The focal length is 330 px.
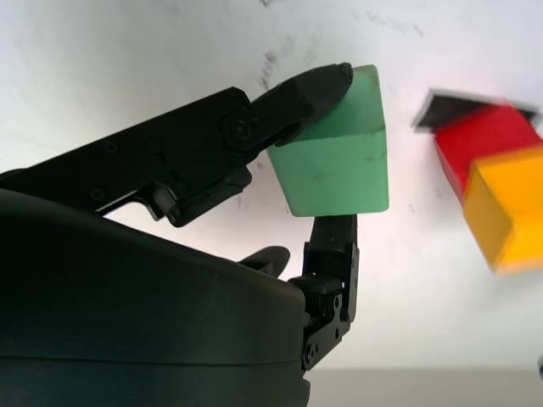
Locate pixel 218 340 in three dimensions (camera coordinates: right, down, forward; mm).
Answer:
(-12, 28, 68)

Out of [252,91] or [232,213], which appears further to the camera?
[232,213]

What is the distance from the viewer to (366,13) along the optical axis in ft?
0.572

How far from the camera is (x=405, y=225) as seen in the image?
0.325m

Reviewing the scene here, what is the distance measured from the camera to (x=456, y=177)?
20.9cm

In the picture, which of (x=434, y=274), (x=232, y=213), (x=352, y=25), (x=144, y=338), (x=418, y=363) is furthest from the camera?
(x=418, y=363)

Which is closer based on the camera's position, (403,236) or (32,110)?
(32,110)

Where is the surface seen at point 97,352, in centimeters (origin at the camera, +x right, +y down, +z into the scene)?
(-2.9, 2.3, 5.2)

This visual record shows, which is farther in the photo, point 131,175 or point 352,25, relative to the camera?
point 352,25

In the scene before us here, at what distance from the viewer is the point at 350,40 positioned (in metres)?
0.185

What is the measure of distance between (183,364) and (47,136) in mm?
228

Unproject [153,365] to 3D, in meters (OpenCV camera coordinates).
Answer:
(-0.022, 0.028, 0.058)

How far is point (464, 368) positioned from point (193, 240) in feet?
2.255

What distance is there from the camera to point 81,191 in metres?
0.070

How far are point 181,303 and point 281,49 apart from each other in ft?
0.543

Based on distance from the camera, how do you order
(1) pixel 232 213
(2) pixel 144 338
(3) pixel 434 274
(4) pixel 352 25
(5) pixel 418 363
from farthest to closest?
(5) pixel 418 363 > (3) pixel 434 274 > (1) pixel 232 213 > (4) pixel 352 25 > (2) pixel 144 338

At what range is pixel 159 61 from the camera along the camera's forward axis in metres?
0.190

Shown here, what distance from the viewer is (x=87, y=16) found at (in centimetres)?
17.1

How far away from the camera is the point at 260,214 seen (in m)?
0.298

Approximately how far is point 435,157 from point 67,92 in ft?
0.849

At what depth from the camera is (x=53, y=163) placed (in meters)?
0.067

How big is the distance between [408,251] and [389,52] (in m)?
0.230

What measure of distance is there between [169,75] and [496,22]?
186mm
